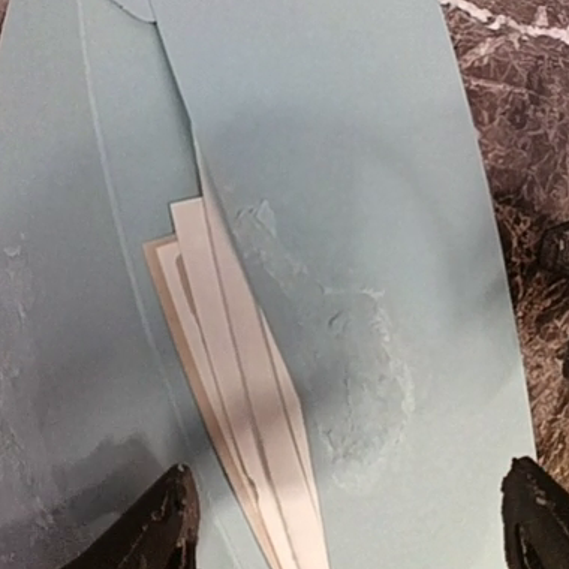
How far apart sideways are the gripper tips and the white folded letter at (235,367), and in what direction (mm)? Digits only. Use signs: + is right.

-27

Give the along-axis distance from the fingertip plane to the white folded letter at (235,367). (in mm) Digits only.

29

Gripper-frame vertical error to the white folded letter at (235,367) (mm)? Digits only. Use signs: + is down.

-8

